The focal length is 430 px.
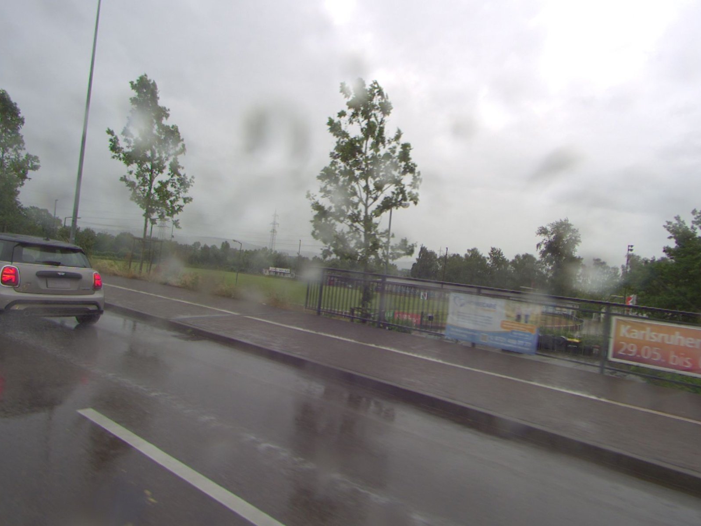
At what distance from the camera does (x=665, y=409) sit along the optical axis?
5774 mm

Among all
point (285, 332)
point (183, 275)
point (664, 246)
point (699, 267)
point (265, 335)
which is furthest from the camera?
point (664, 246)

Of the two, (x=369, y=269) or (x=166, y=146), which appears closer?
(x=369, y=269)

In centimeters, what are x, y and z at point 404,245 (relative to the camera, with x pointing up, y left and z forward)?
(45, -149, 1191)

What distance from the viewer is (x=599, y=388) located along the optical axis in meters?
6.66

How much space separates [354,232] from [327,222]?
3.11ft

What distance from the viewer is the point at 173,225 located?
64.1 feet

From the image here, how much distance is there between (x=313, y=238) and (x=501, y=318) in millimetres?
6323

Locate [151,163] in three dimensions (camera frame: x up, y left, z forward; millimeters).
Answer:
(3932, 8193, 18121)

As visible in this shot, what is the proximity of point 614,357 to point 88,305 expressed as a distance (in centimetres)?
907

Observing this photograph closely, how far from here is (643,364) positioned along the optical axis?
7.46m

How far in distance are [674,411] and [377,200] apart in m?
8.61

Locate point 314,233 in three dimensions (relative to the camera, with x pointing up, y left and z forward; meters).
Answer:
(0.87, 1.09, 13.24)

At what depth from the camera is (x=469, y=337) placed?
9.38m

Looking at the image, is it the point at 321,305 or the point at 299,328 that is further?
the point at 321,305

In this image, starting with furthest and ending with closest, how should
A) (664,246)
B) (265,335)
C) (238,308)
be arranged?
(664,246) → (238,308) → (265,335)

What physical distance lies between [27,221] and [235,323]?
32.5 metres

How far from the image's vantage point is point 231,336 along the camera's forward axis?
7954mm

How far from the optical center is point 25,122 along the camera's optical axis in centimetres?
2469

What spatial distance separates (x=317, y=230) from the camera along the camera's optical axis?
43.7ft

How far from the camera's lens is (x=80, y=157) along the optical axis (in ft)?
64.3

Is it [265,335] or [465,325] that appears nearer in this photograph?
[265,335]

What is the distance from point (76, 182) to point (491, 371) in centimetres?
1972
